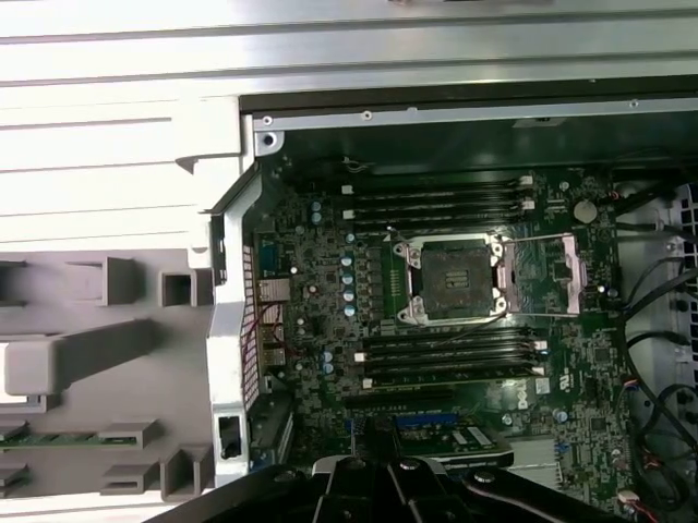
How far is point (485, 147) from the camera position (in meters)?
0.289

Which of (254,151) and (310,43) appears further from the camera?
(310,43)

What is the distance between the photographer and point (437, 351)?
36.1cm

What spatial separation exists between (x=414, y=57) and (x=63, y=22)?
0.316 metres

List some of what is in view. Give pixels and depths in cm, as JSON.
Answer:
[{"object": "socket", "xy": [453, 281], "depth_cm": 36.3}]

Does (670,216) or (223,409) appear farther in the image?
(670,216)

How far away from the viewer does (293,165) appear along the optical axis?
313mm

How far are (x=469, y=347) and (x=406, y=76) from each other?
0.803 feet

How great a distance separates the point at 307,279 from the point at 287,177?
85 mm

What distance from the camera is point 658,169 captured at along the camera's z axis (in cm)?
38.4

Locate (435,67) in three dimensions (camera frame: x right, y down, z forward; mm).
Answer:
(80, -180, 389)

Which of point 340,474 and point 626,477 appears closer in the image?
point 340,474

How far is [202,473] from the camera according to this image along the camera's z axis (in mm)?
345

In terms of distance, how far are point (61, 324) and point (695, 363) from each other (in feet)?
1.811

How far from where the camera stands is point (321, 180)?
0.363 meters

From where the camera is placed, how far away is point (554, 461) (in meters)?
0.359

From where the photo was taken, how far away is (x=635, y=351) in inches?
14.98

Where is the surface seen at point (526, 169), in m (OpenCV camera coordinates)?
(0.153, -0.083, 0.368)
